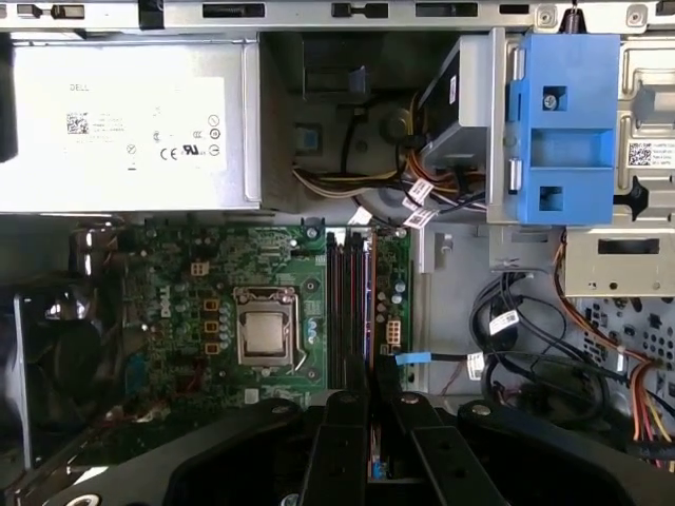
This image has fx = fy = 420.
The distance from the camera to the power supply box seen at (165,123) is 19.4 cm.
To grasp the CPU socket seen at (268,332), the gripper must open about 4.9 cm.
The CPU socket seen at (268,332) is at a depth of 34.2 cm.
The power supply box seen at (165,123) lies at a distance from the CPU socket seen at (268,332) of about 19.5 cm.
